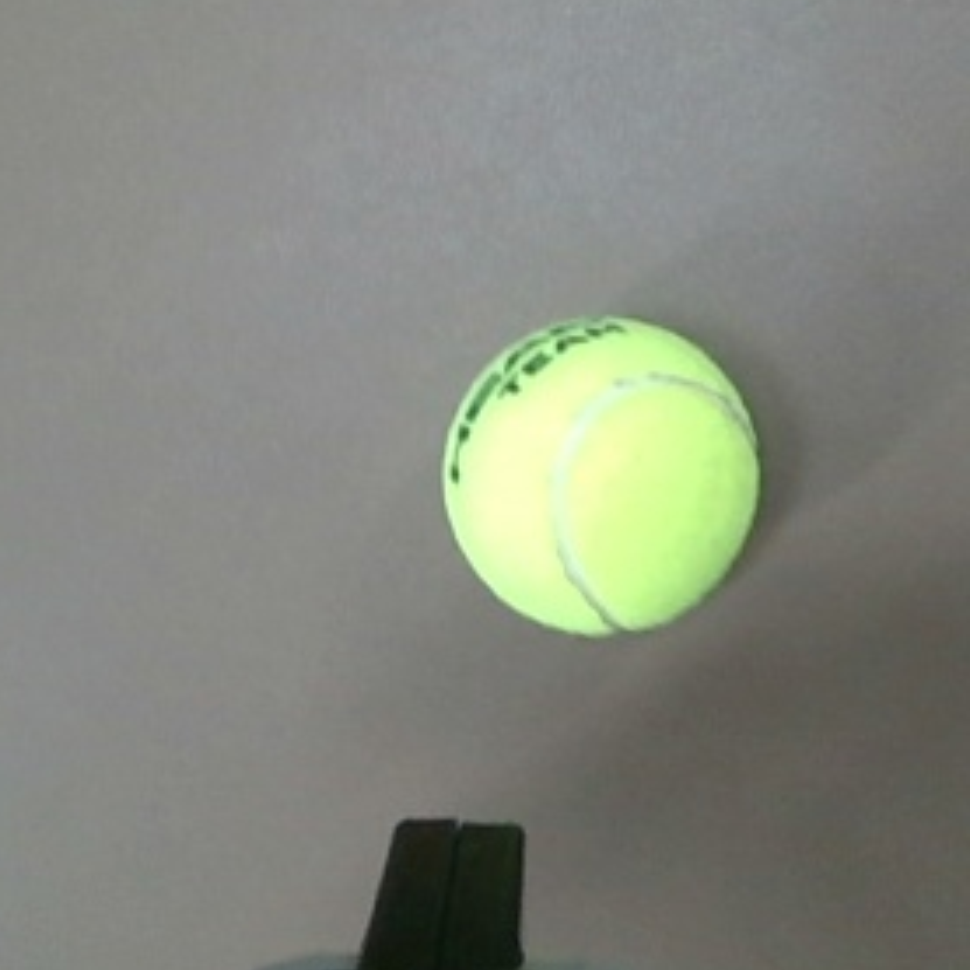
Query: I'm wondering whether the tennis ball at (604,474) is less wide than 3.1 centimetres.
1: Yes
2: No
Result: 2
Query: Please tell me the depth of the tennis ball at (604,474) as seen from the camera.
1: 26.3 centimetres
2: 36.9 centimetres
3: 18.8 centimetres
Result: 1
